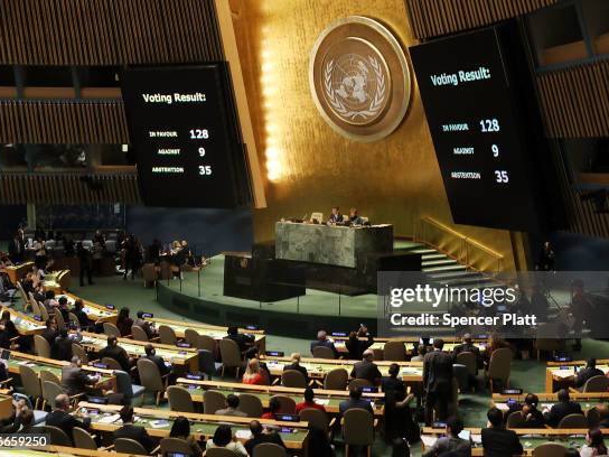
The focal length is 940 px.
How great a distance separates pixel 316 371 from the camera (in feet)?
45.8

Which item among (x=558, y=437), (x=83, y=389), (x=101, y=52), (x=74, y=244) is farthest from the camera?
(x=74, y=244)

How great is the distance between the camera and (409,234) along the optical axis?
2355 cm

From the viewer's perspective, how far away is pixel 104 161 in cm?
2801

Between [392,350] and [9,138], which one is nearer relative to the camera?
[392,350]

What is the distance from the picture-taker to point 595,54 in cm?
1629

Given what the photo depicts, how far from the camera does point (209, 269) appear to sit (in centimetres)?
2611

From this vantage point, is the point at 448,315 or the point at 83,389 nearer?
the point at 83,389

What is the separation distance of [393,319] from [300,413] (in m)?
7.25

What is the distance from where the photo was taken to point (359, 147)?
23813mm

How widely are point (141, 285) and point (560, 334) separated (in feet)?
42.4

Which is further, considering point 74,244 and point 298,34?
point 74,244

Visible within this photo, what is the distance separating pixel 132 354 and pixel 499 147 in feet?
25.9

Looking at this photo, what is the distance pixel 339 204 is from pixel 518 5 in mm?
9027

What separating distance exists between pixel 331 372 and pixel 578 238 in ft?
37.9

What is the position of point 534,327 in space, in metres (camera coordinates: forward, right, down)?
(17.72, 4.33, 1.87)

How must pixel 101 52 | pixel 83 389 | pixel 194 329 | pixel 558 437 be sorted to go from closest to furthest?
pixel 558 437 → pixel 83 389 → pixel 194 329 → pixel 101 52

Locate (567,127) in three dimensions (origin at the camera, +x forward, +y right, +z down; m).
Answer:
(17.32, 4.83, -1.87)

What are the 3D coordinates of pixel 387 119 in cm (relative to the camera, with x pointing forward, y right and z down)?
(2299, 203, -266)

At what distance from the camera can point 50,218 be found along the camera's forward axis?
1308 inches

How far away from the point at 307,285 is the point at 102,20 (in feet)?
26.8

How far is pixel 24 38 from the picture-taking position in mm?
23381

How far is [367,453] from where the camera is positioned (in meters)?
11.8
